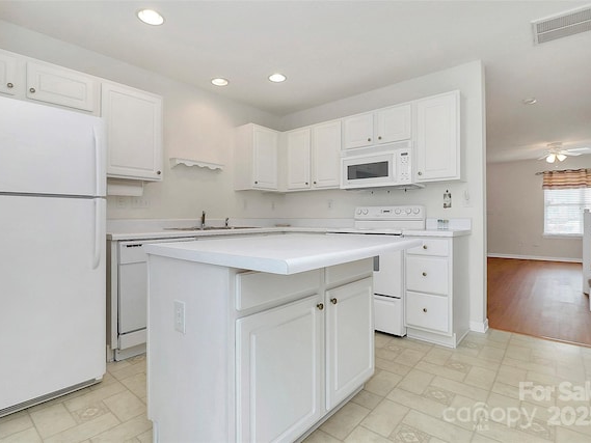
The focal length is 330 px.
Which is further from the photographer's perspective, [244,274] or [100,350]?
[100,350]

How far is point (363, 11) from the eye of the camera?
2.27 metres

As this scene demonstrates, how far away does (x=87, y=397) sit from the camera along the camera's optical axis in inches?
76.0

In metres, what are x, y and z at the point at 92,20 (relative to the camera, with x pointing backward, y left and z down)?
(-2.35, 1.47, -1.46)

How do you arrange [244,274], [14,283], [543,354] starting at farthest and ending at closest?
[543,354] > [14,283] > [244,274]

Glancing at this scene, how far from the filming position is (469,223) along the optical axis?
121 inches

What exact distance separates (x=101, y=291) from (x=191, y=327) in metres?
1.10

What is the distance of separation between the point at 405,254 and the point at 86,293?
243 centimetres

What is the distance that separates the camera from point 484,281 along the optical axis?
304cm

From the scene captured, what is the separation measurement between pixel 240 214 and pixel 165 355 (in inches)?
110

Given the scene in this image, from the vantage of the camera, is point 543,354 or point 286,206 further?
point 286,206

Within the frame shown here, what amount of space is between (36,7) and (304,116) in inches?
116

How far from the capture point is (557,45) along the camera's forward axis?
2.77 meters

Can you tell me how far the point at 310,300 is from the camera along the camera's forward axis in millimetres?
1449

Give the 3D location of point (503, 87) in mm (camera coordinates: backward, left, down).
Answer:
(-3687, -2348, -1515)

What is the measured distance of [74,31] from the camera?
250 cm

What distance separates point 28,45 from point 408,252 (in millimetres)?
3480

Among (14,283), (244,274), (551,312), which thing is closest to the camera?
(244,274)

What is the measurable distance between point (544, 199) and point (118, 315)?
30.0 ft

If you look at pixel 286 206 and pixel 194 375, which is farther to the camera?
pixel 286 206

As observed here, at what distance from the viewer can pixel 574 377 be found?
2168mm

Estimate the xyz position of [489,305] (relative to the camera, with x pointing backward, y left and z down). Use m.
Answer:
(-3.94, -2.35, 1.02)

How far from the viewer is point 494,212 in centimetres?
846
